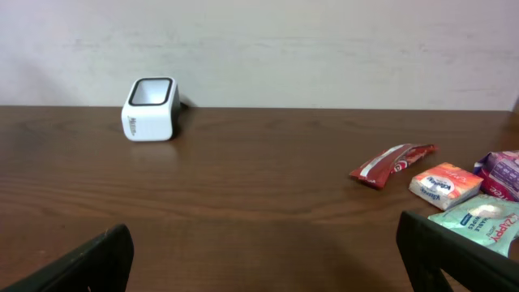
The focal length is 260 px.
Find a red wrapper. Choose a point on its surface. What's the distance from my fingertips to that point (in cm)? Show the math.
Where the fingertips would meet: pixel (256, 241), depth ≈ 9.5 cm
Red wrapper: pixel (392, 162), depth ≈ 37.9 cm
Ahead = object depth − fingertip depth = 37.9 − 9.5 = 28.4 cm
Right of the fingertips ≈ 19.7 cm
Down from the fingertips ≈ -0.9 cm
Straight-line distance = √(ahead² + right² + down²) = √(28.4² + 19.7² + (-0.9)²) = 34.6 cm
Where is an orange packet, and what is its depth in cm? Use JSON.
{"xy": [446, 182], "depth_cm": 33.3}
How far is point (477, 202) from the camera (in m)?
0.301
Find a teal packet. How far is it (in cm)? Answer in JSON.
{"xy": [478, 219], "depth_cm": 27.4}
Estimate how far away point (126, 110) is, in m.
0.460
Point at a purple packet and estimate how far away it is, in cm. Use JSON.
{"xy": [504, 172], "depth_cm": 33.1}
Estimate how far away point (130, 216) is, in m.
0.330
